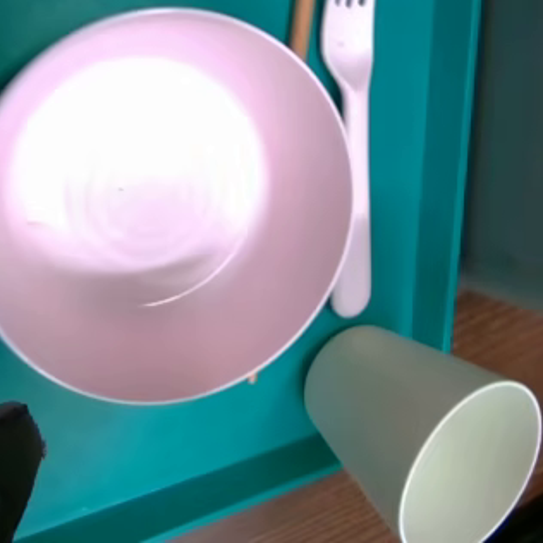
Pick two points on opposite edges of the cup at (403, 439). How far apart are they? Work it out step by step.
Physical size ≈ 9.9 cm
Endpoints: (306, 401), (524, 486)
Size in the image = √((524 - 306)² + (486 - 401)²) = 234 px
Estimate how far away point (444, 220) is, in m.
0.27
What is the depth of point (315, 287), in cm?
20.1
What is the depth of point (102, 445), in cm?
22.2
